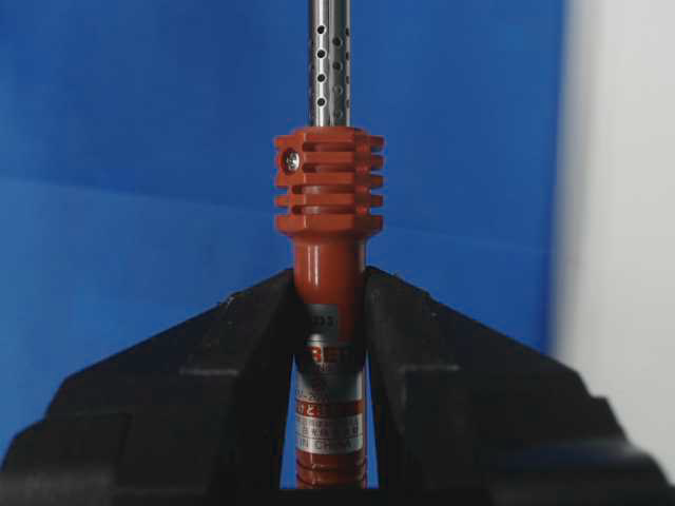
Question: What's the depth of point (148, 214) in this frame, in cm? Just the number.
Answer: 27.0

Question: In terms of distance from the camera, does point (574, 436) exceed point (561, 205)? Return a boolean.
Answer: False

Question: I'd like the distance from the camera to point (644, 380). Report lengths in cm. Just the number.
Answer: 23.7

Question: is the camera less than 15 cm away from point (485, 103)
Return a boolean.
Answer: False

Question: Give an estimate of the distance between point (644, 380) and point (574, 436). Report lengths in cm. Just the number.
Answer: 18.4

